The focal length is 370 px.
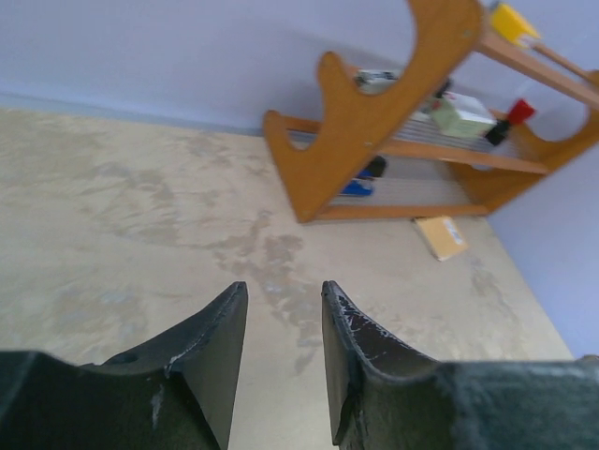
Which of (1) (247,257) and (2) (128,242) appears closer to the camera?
(2) (128,242)

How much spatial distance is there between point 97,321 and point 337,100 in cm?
33.4

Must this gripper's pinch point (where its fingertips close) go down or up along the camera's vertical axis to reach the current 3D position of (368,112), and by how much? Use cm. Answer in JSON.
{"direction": "up", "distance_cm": 14.7}

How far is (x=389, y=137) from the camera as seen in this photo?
0.372 metres

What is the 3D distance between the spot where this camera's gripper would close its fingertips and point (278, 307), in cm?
26.8

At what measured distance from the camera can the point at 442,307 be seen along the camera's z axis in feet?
1.816

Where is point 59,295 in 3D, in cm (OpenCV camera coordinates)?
(-20.8, 5.7, 30.6)

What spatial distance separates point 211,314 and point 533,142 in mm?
765

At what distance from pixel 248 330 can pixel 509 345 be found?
45.2 centimetres

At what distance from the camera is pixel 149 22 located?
0.393m

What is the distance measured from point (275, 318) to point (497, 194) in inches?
22.65

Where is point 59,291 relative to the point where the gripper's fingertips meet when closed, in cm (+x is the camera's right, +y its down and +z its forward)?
(-20.1, 2.9, 16.0)

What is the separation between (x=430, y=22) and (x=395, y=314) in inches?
13.67

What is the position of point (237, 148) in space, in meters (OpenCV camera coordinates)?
(-0.095, -0.112, 0.515)

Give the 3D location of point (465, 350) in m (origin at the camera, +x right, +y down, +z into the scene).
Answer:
(0.236, 0.178, 0.527)

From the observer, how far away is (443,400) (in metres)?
0.037

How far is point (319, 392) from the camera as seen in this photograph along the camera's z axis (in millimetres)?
379

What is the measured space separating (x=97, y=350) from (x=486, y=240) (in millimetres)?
698

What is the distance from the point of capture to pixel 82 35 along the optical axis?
0.379 m

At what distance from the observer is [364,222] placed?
1.864 ft

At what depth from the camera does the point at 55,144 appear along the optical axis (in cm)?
37.9

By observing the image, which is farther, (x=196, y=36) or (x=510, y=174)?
(x=510, y=174)

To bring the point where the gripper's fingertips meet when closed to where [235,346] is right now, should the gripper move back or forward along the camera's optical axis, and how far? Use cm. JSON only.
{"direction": "back", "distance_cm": 3.0}

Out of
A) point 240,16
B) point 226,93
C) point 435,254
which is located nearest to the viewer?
point 240,16

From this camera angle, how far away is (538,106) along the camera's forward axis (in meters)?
0.736

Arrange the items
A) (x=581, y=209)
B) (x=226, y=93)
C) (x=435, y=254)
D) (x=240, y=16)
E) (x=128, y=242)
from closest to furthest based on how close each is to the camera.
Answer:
(x=128, y=242) < (x=240, y=16) < (x=226, y=93) < (x=435, y=254) < (x=581, y=209)

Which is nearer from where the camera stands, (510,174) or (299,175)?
(299,175)
